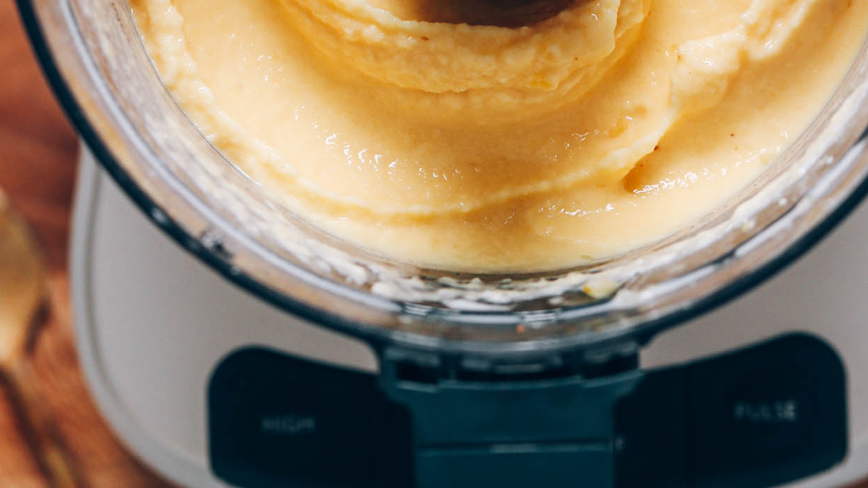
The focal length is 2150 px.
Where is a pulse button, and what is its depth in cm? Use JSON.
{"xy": [764, 417], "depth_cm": 47.8}
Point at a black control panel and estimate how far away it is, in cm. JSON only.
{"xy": [655, 430], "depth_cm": 47.8}
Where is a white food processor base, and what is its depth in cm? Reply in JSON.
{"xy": [679, 438], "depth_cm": 47.9}
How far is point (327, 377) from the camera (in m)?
0.48
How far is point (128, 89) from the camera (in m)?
0.42
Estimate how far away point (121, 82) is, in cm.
42.1
